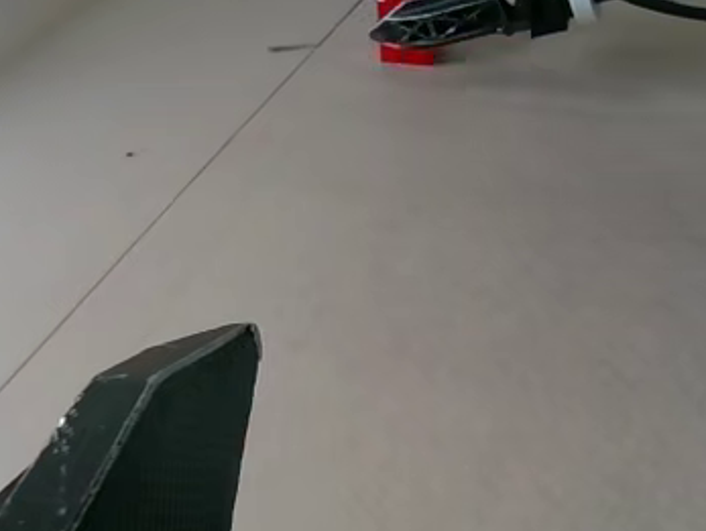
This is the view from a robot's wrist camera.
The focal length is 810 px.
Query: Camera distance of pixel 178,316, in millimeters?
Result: around 323 mm
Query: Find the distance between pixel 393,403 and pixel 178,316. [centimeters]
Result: around 9.8 cm
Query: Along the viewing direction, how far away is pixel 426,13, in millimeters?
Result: around 434 mm
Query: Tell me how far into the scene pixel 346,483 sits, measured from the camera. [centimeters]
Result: around 25.3 cm
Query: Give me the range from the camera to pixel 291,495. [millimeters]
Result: around 252 mm
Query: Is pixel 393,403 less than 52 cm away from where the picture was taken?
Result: yes
